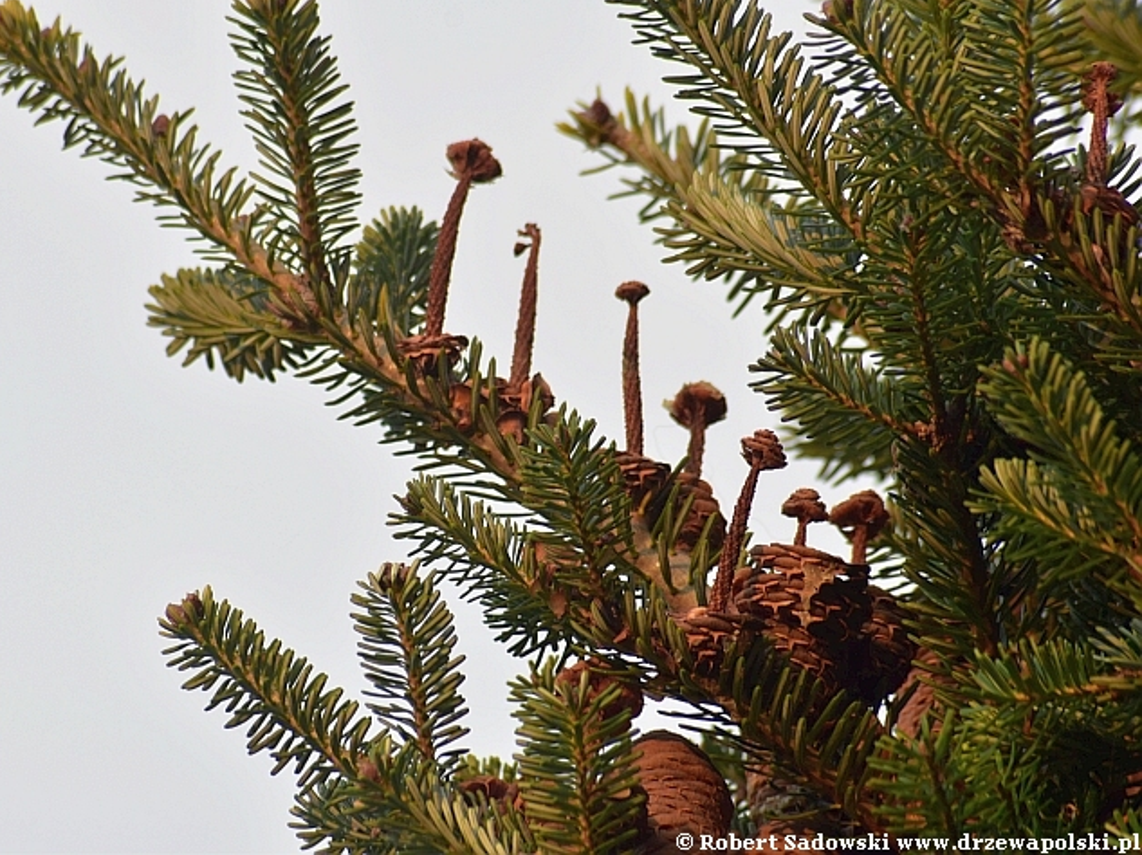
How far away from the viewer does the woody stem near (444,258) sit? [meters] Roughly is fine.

0.97 m, roughly.

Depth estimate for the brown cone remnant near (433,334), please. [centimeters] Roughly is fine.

It's roughly 95 cm from the lens.

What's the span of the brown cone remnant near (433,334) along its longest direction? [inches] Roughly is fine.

4 in.

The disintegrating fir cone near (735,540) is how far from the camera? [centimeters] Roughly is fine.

Somewhere near 88 cm.

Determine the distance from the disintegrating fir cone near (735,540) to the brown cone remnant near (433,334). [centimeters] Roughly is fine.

Somewhere around 16 cm.

